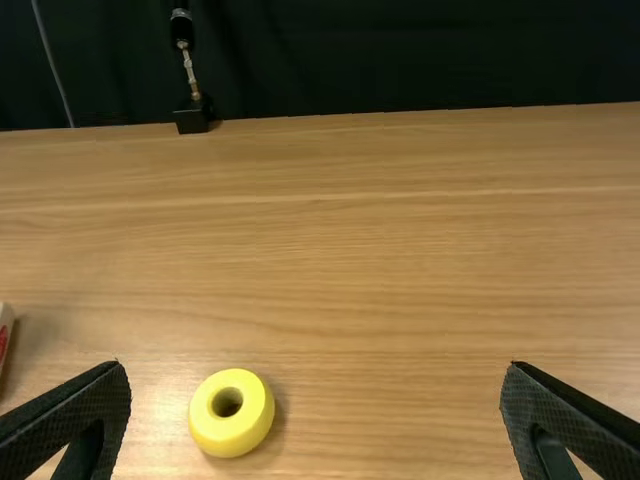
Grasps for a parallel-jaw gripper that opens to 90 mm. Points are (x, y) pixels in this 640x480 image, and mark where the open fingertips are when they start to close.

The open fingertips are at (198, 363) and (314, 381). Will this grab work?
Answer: No

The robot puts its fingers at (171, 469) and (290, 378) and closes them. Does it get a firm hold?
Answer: Yes

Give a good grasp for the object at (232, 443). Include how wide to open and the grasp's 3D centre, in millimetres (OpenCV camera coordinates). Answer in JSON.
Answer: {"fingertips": [[176, 451], [288, 390]], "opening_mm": 70, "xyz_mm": [-46, 104, 226]}

